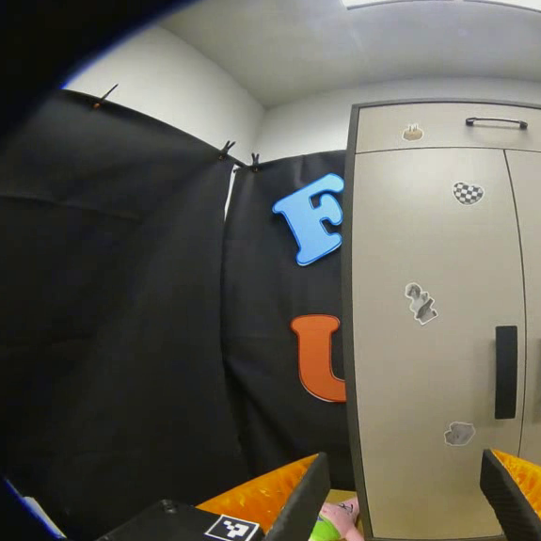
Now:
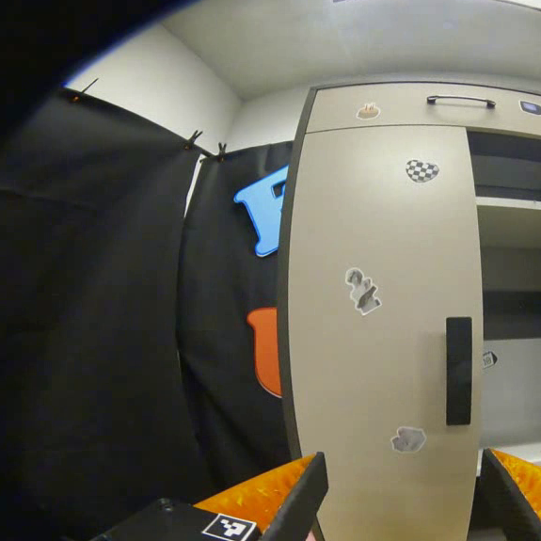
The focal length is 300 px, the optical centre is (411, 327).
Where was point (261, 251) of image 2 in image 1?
[302, 260]
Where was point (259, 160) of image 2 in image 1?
[294, 171]
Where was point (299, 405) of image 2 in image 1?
[361, 406]
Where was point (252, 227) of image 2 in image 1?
[292, 237]
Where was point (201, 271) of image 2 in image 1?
[244, 280]
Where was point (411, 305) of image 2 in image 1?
[464, 315]
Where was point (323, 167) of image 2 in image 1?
[375, 188]
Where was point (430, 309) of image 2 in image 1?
[480, 319]
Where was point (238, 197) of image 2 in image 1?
[276, 207]
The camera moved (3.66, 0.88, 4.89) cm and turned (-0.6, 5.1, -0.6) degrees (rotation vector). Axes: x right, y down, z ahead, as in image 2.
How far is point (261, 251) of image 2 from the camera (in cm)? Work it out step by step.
Match in image 1: (302, 260)
Lens distortion: too large to triangulate
Depth by eye ≈ 80.9 cm
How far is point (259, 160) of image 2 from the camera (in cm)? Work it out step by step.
Match in image 1: (294, 171)
Lens distortion: too large to triangulate
Depth by eye ≈ 77.5 cm
